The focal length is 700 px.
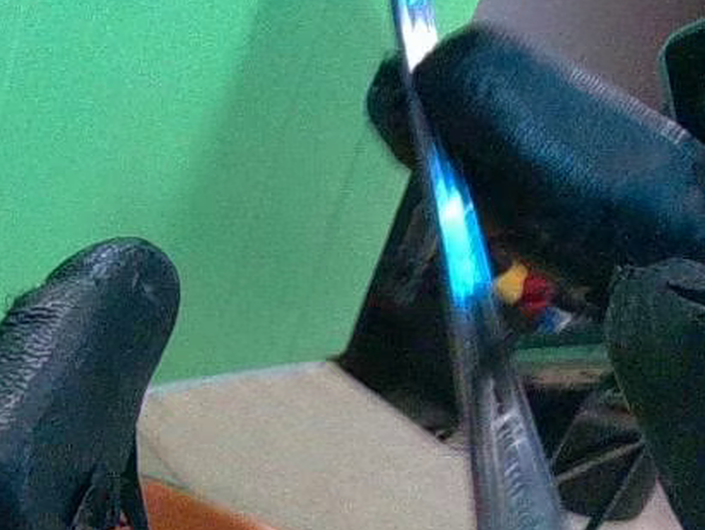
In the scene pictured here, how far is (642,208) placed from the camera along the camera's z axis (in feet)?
0.350

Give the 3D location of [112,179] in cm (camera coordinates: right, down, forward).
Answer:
(-13.7, -4.9, 39.1)

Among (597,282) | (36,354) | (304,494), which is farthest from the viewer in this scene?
(304,494)

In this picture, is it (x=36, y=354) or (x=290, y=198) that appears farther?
(x=290, y=198)

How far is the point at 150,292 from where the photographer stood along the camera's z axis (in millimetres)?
89

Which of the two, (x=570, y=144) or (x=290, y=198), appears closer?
(x=570, y=144)

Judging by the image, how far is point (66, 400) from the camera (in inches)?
2.56

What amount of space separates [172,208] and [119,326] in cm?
37.3

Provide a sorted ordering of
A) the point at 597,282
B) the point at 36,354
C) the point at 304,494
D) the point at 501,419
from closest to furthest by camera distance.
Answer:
the point at 36,354 < the point at 501,419 < the point at 597,282 < the point at 304,494

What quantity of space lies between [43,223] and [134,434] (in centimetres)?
31.9

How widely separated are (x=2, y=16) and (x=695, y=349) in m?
0.324

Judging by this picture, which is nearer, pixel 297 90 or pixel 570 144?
pixel 570 144

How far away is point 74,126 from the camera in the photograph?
14.10 inches

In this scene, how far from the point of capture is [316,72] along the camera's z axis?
1.559 feet

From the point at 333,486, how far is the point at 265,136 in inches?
9.40

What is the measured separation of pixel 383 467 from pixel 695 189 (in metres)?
0.437

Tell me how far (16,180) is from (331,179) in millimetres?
252

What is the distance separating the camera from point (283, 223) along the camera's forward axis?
1.731 ft

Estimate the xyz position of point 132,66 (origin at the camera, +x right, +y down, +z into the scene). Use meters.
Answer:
(-0.119, -0.108, 0.368)

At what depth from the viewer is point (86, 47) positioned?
0.343 m

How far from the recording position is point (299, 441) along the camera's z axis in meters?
0.508

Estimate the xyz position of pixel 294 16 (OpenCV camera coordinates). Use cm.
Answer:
(-3.8, -16.0, 43.8)

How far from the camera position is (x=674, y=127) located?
0.111 meters
